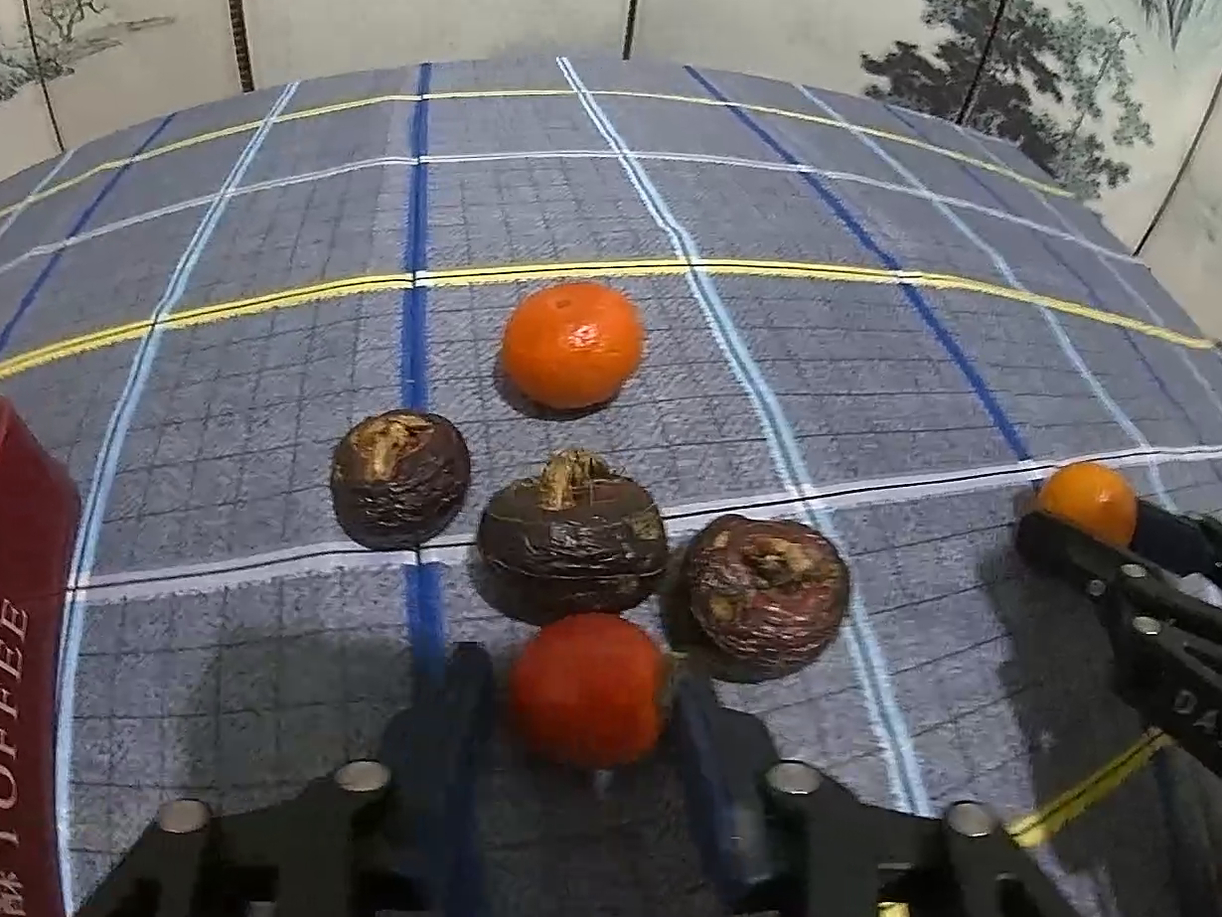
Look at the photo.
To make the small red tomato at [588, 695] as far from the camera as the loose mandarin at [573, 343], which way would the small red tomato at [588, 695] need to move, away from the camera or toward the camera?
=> Away from the camera
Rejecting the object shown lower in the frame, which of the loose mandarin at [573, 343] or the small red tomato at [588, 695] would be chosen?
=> The loose mandarin
